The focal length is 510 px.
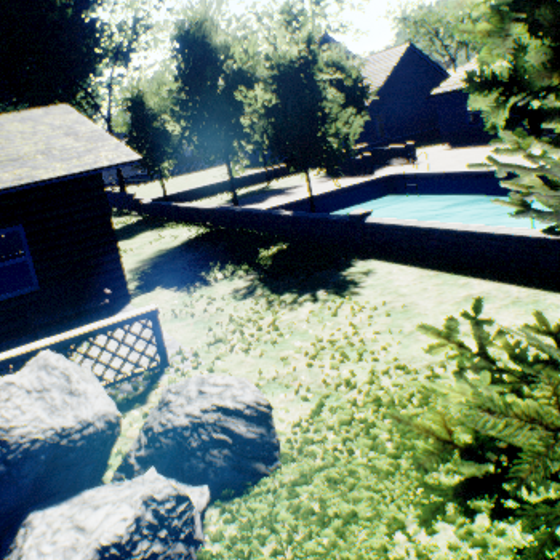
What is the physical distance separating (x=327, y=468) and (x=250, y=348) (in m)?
3.38

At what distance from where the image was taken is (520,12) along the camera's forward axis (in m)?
2.14

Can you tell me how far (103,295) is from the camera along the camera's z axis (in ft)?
40.3

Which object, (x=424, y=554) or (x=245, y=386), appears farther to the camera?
(x=245, y=386)

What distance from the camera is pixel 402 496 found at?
5211 millimetres

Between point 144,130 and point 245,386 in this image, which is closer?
point 245,386

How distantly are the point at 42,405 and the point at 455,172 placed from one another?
21.4 m

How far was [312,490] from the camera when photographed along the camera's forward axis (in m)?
5.40

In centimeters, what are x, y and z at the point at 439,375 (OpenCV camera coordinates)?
(196, 117, 718)

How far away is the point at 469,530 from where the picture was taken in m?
4.76

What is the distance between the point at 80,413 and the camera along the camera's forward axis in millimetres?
5319

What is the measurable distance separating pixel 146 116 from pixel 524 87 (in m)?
27.7

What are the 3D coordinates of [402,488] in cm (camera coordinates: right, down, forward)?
(108, 191, 529)

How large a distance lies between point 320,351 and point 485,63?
18.1 ft

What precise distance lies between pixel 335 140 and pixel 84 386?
12621 mm

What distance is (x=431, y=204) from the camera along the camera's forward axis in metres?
25.1

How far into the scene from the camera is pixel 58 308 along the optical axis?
11.1m

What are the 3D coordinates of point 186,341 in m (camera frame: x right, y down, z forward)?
(-1.80, 1.13, 9.64)

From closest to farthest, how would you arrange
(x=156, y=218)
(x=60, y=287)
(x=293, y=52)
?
(x=60, y=287), (x=293, y=52), (x=156, y=218)

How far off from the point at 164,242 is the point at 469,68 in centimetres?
2451

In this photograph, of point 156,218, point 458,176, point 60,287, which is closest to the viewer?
point 60,287

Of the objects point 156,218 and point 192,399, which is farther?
point 156,218

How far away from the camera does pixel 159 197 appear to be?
30746mm
